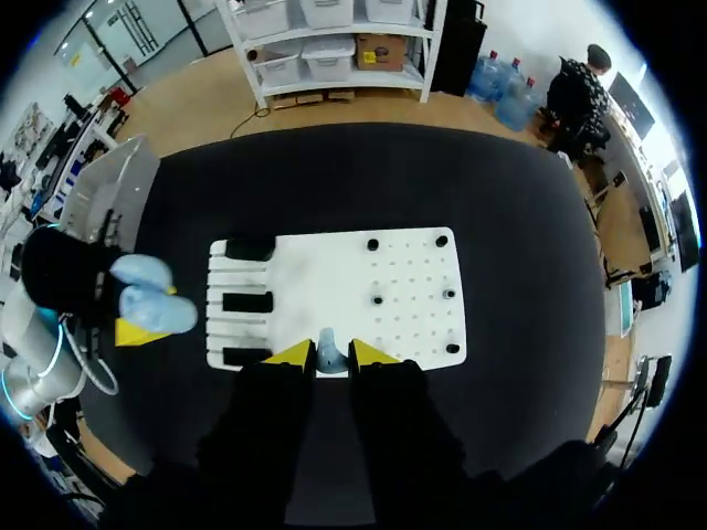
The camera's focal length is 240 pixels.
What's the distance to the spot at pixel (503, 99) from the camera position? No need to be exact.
Around 1.11 m.

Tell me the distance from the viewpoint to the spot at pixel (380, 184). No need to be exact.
The camera is 0.28 m from the spot at pixel (380, 184).

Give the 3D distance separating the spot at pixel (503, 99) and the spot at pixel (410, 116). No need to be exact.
Close to 0.82 m.

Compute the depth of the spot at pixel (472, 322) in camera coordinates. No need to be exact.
Roughly 0.23 m from the viewpoint.

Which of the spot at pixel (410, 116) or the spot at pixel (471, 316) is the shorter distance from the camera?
That would be the spot at pixel (471, 316).

